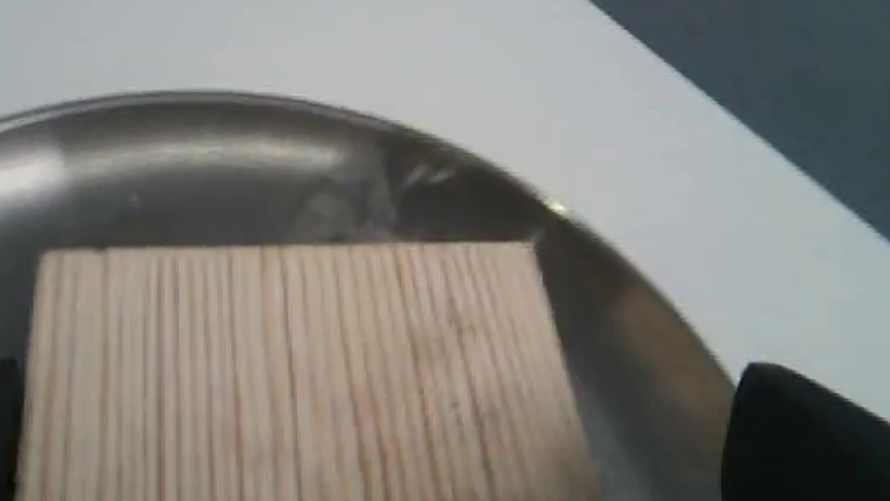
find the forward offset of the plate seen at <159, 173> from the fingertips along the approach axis Still 0.120 metres.
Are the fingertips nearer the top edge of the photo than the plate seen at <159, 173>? No.
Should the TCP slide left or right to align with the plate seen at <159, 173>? From what I can see, left.
